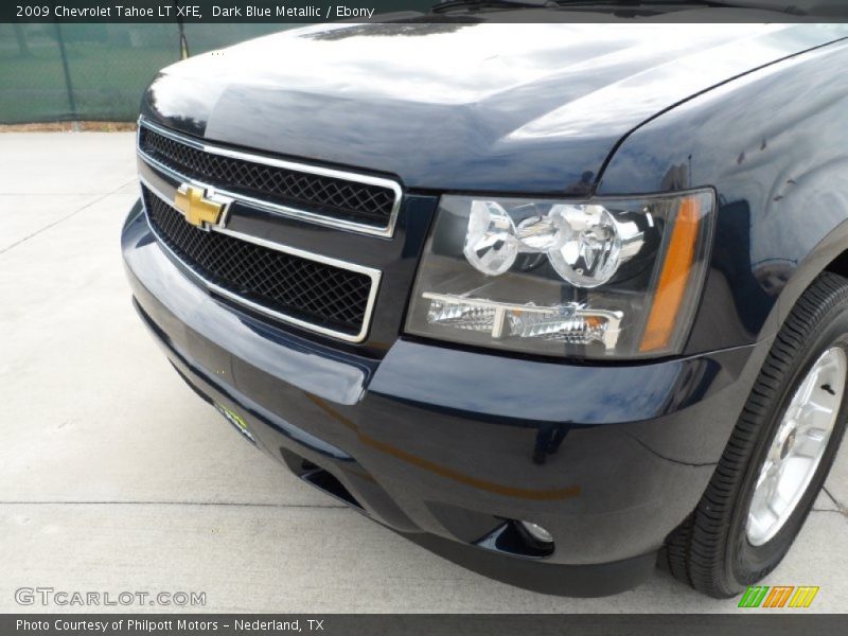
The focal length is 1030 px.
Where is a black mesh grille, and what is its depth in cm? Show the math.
Location: (275, 182)
Endpoints: (139, 144), (389, 212)
Size in the image = √((389 - 139)² + (212 - 144)²) = 259 px
Real size ≈ 60.8 cm
Depth = focal length × real size / size in the image = 1030 × 60.8 / 259 = 241.8 cm
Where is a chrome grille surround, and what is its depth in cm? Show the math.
Location: (280, 166)
Endpoints: (136, 143), (396, 215)
Size in the image = √((396 - 136)² + (215 - 143)²) = 270 px
Real size ≈ 62.5 cm
Depth = focal length × real size / size in the image = 1030 × 62.5 / 270 = 238.4 cm
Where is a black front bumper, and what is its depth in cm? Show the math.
Location: (466, 434)
Endpoints: (143, 317), (700, 492)
Size in the image = √((700 - 143)² + (492 - 317)²) = 584 px
Real size ≈ 123.3 cm
Depth = focal length × real size / size in the image = 1030 × 123.3 / 584 = 217.5 cm
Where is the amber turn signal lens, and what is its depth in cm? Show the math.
Location: (673, 277)
Endpoints: (653, 350), (695, 197)
Size in the image = √((695 - 653)² + (350 - 197)²) = 159 px
Real size ≈ 31.8 cm
Depth = focal length × real size / size in the image = 1030 × 31.8 / 159 = 206.0 cm
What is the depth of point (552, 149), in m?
2.10
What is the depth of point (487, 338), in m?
2.14
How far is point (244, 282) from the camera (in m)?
2.59
